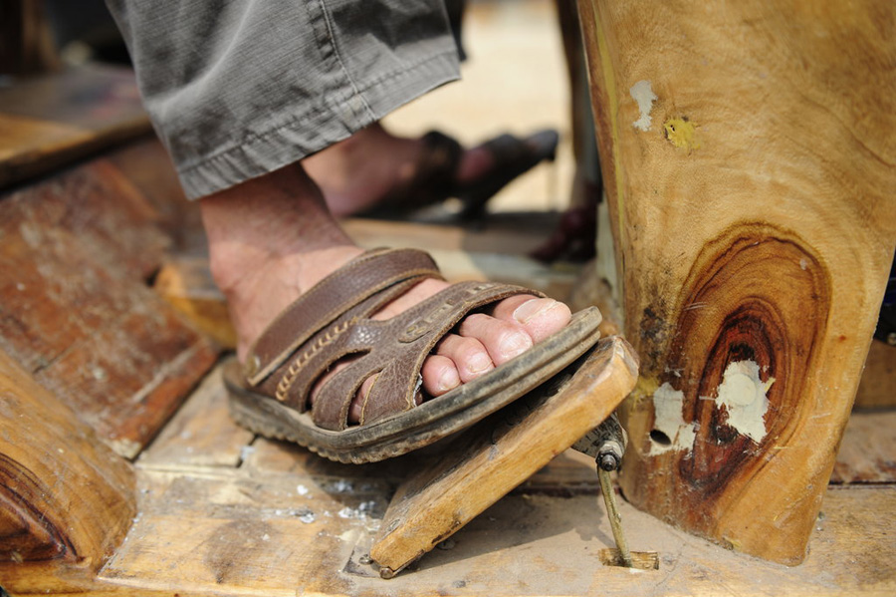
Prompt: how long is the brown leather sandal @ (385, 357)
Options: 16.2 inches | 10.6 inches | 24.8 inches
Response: 10.6 inches

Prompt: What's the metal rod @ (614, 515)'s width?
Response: 0.3 inches

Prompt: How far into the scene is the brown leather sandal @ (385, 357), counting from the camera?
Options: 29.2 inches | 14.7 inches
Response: 29.2 inches

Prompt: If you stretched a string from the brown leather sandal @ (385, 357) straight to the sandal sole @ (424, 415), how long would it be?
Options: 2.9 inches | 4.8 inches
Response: 2.9 inches

